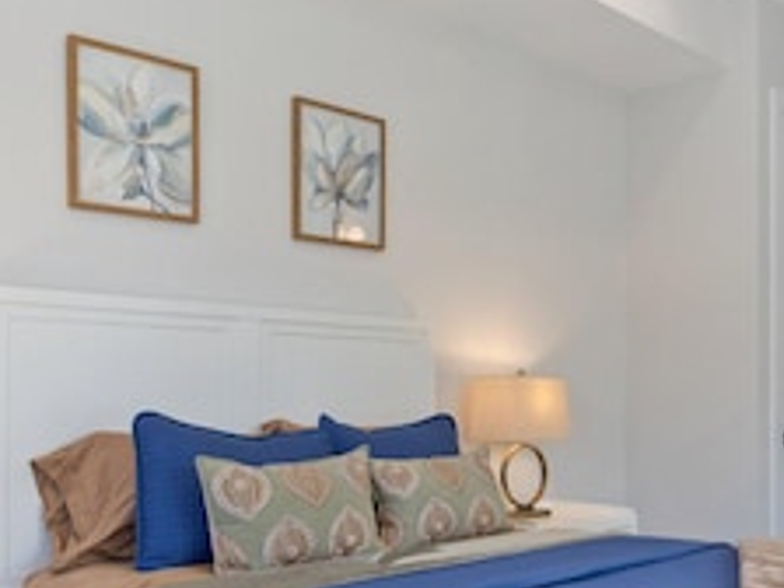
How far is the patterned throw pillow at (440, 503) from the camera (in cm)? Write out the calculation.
Edges: (376, 514), (504, 493)
True size ≈ 36.3 cm
Size in the image = √((504 - 376)² + (514 - 493)²) = 130 px
Focal length ≈ 1030 px
Distance = focal length · true size / size in the image = 1030 · 36.3 / 130 = 287.6 cm
